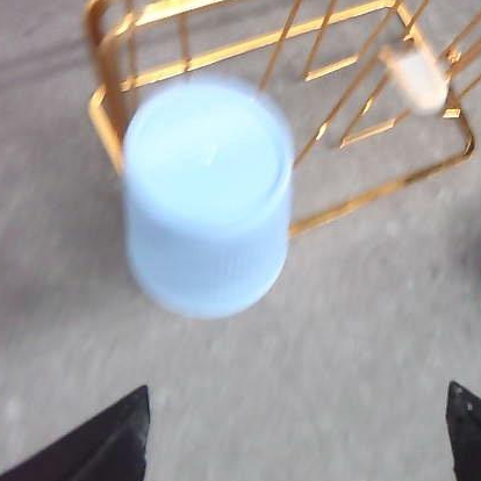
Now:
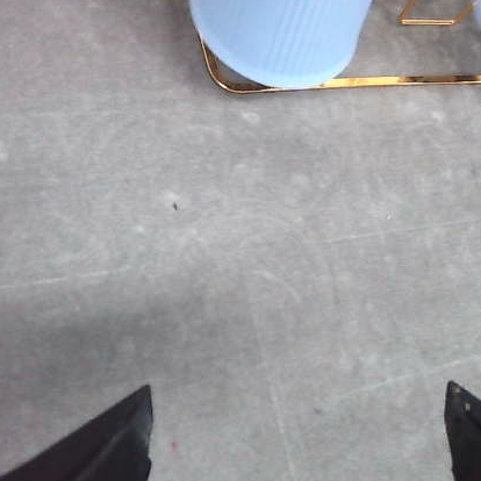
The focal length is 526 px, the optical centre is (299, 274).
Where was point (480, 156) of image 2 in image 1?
[439, 255]
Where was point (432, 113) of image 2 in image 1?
[386, 226]
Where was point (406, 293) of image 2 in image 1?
[383, 417]
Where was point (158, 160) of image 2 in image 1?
[146, 368]
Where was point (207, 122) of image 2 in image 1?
[179, 316]
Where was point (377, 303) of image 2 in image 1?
[358, 435]
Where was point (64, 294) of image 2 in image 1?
out of view
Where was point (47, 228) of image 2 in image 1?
hidden
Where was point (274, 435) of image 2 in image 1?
out of view
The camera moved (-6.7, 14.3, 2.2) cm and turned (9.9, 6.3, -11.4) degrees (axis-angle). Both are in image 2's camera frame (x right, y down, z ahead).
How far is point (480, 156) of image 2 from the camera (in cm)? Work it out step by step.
In image 1: (439, 255)
Lens distortion: small
With the camera's turn undone = (439, 255) rotated by (-9.9, -6.3, 11.4) degrees = (372, 367)
Shift in y = 367 - 156 = 211 px
Pixels from centre = 367 - 274 = 93 px
Depth = (focal length * move down - pixels from centre * move ahead) / shift = (526 * 14.3 - 93 * 2.2) / 211 = (7521.8 - 204.6) / 211 = 7317.2 / 211 = 34.7 cm
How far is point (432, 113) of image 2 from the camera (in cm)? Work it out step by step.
In image 1: (386, 226)
Lens distortion: small
With the camera's turn undone = (386, 226) rotated by (-9.9, -6.3, 11.4) degrees = (326, 329)
Shift in y = 329 - 113 = 216 px
Pixels from centre = 329 - 274 = 55 px
Depth = (focal length * move down - pixels from centre * move ahead) / shift = (526 * 14.3 - 55 * 2.2) / 216 = (7521.8 - 121) / 216 = 7400.8 / 216 = 34.3 cm
